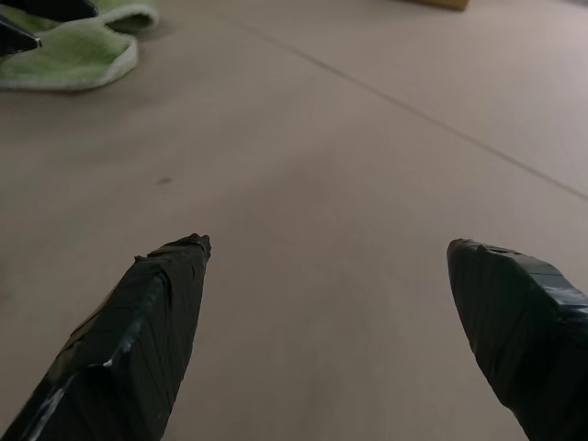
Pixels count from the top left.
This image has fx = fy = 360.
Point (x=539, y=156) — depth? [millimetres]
266 millimetres
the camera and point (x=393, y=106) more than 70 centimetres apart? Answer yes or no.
No
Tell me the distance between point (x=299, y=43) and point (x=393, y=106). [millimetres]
140 millimetres
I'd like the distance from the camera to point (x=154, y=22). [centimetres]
37.7 centimetres
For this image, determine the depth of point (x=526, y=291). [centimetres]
6.8 centimetres
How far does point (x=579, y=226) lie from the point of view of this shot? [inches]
8.7 inches
